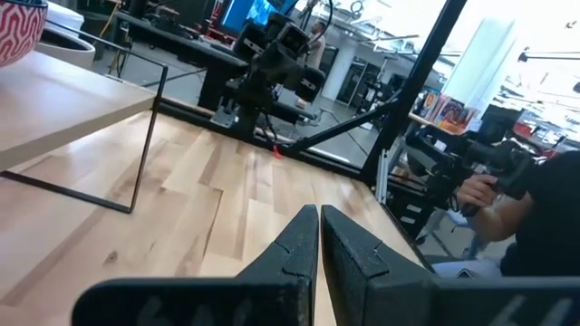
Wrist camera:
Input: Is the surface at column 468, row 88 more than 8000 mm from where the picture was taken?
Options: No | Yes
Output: No
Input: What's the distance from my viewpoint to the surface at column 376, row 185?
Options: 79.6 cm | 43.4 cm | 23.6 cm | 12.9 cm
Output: 79.6 cm
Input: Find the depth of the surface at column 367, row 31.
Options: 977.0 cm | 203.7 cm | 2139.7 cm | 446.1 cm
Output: 446.1 cm
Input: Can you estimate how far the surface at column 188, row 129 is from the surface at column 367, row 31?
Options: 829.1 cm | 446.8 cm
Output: 446.8 cm
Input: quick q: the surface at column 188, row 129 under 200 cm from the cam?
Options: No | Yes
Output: Yes
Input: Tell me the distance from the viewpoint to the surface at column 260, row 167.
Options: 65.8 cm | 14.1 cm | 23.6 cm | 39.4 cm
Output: 65.8 cm
